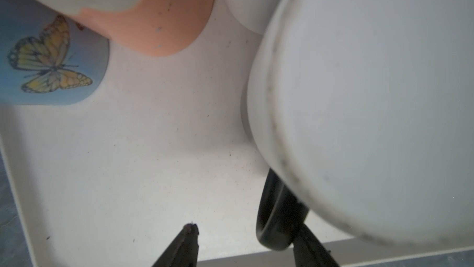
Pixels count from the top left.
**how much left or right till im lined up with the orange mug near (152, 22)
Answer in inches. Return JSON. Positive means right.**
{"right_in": -1.9}

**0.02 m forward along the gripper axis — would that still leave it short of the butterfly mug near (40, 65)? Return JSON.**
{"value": true}

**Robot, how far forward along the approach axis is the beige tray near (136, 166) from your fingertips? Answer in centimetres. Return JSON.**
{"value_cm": 5.6}

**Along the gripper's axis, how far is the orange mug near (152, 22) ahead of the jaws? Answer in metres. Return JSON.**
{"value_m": 0.046}

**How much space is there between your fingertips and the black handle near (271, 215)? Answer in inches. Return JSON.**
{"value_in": 0.8}

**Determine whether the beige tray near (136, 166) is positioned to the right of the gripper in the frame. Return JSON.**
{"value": false}

